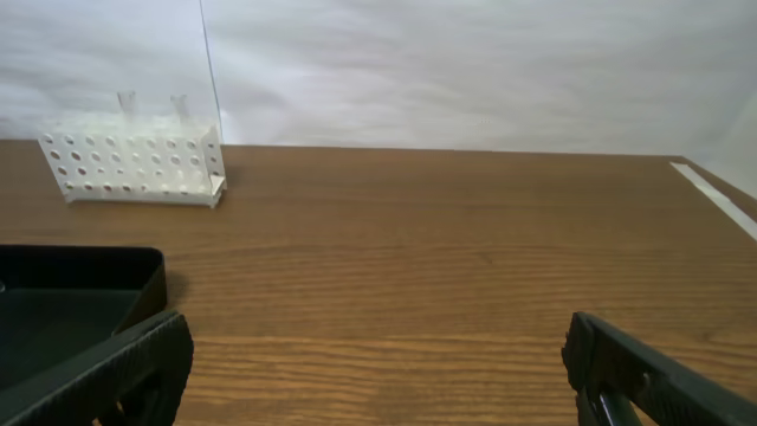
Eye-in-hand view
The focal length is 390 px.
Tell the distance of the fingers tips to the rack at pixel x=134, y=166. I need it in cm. The rack at pixel x=134, y=166 lies roughly 44.4 centimeters from the fingertips.
